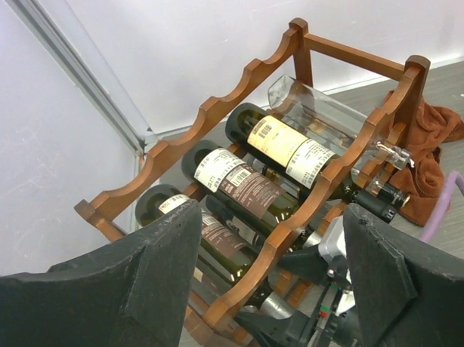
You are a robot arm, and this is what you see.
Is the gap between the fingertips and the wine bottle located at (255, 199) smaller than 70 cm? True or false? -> true
